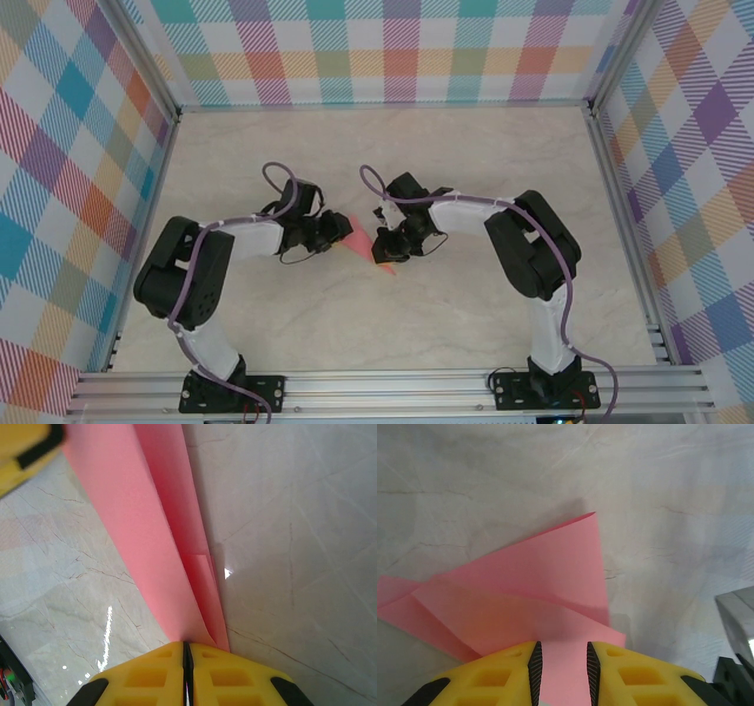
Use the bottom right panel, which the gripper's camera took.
1. Relative to my gripper, is the folded pink paper sheet at (524, 588) on the left or the right?
left
2. How far is the folded pink paper sheet at (524, 588) in front of your fingers, counting only the direction they point?
around 11 mm
3. State the up/down offset of the folded pink paper sheet at (524, 588) from the gripper's pointing line in the gripper's own frame.
24 mm up
